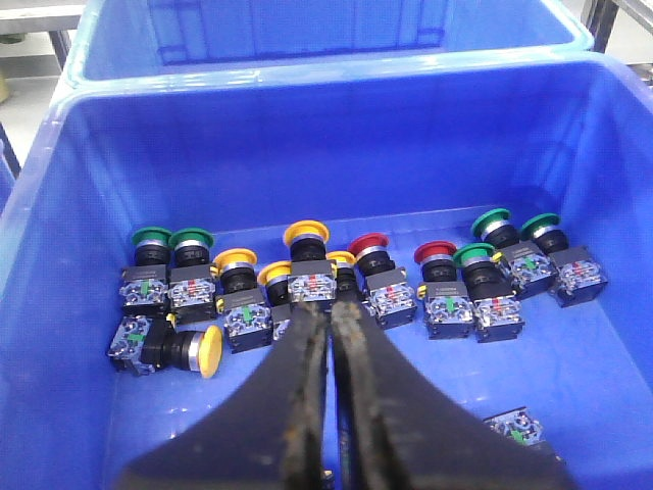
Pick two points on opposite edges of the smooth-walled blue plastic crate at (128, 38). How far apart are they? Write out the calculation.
True size ≈ 42.2 cm
Opposite edges: (75, 43), (587, 30)
Apparent size = √((587 - 75)² + (43 - 30)²) = 512 px
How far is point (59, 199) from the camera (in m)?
0.315
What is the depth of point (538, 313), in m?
0.418
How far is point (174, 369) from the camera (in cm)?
38.1
